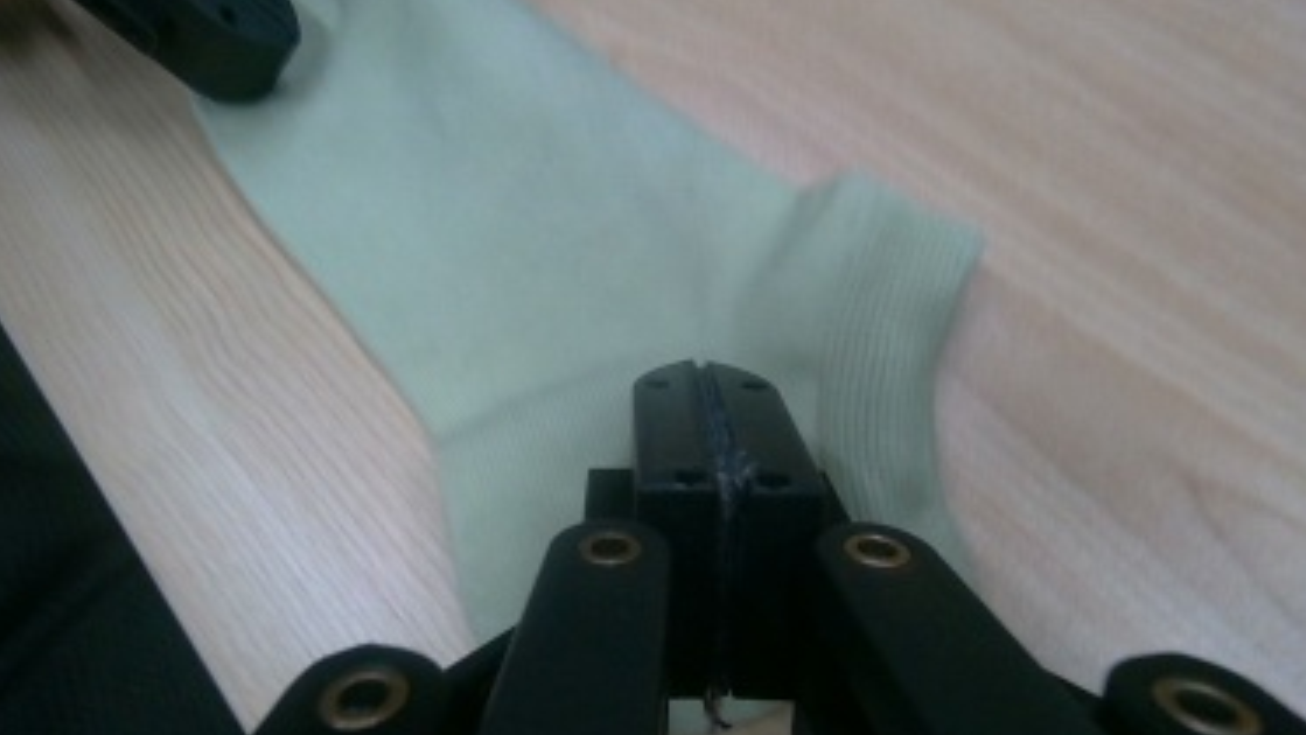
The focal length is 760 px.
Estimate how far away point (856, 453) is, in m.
0.098
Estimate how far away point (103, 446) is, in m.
0.135
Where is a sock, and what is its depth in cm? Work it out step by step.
Location: (582, 253)
Opposite edges: (334, 308), (961, 308)
Size in the image = 961 − 334 = 627 px
Physical size ≈ 11.1 cm
Depth = focal length × physical size ÷ size in the image = 760 × 11.1 ÷ 627 = 13.5 cm
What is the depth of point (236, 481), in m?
0.130
